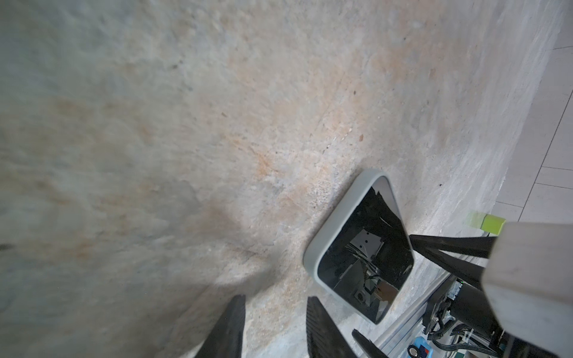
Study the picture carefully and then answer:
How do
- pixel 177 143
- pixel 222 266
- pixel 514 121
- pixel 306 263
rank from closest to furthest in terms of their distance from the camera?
pixel 177 143 → pixel 222 266 → pixel 306 263 → pixel 514 121

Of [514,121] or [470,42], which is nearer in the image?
[470,42]

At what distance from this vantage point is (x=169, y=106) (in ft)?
0.197

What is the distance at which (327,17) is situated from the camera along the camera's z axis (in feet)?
0.275

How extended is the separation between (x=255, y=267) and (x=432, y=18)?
0.180m

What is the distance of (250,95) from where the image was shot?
0.074 metres

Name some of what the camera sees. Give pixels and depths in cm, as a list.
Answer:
- grey-tan marbled stone tabletop (186, 124): 6.4 cm
- pale grey rubbery case (339, 217): 11.5 cm

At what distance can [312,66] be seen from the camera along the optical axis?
0.086 m

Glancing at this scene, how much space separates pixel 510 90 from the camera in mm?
290

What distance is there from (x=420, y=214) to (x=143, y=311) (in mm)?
246

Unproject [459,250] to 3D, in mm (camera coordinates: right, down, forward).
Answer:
(137, 41, 149)

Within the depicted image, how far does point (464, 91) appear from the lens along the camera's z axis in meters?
0.193

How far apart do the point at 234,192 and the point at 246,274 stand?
0.128 ft

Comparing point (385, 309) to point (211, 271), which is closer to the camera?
point (211, 271)

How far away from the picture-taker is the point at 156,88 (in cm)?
5.7

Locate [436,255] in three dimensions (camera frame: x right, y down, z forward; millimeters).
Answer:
(138, 52, 173)

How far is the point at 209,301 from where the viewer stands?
0.284ft
